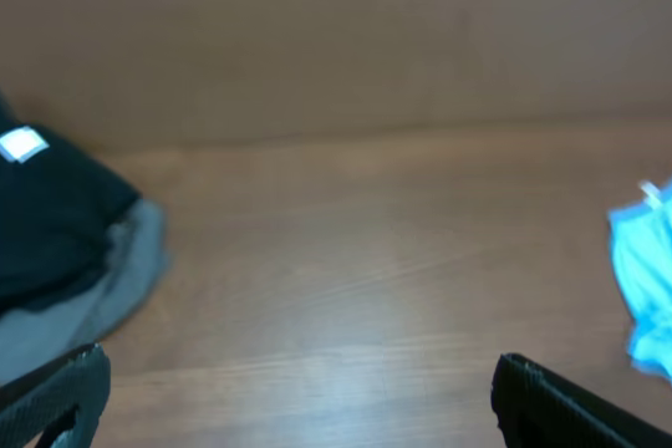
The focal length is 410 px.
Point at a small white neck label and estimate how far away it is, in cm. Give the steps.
Location: (19, 143)
Endpoints: (2, 155), (36, 133)
Apparent span = sqrt((36 - 2)^2 + (155 - 133)^2) = 40 px
True span ≈ 4.1 cm
Depth = focal length * true span / apparent span = 410 * 4.1 / 40 = 42.0 cm
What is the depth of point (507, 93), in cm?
69.7
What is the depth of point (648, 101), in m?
0.76
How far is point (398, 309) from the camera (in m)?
0.55
